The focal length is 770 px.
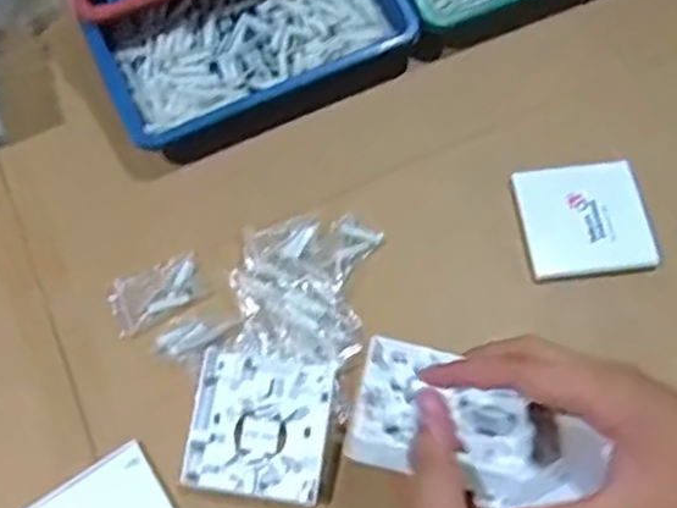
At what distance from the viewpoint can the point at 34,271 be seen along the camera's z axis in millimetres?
557

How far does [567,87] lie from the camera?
0.710m

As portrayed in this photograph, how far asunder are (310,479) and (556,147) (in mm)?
402

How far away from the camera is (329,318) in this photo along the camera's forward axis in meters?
0.518

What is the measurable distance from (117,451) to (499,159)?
1.454 ft

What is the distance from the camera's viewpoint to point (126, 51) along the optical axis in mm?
596

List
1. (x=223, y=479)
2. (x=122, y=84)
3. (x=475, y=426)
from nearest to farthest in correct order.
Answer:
(x=475, y=426)
(x=223, y=479)
(x=122, y=84)

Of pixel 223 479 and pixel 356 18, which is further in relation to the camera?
pixel 356 18

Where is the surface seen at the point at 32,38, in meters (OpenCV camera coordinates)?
(-0.252, -0.177, 0.629)

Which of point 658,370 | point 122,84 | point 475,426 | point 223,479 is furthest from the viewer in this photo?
point 658,370

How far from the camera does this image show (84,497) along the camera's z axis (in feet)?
1.582

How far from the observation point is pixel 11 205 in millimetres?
576

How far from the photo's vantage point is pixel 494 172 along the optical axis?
0.747 meters

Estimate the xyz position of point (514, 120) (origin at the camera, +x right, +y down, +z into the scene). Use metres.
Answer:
(0.166, -0.126, 0.735)

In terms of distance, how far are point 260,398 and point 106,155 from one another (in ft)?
0.770

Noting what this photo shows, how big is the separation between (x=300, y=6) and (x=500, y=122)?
0.234 metres

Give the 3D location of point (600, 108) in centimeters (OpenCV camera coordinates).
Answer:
(23.4, -13.0, 69.7)

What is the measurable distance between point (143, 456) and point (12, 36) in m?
0.367

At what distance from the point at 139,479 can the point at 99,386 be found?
0.237 ft

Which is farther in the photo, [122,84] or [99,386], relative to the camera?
[122,84]

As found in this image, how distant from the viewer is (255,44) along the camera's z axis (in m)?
0.609

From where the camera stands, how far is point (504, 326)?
29.80 inches

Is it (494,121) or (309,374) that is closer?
(309,374)
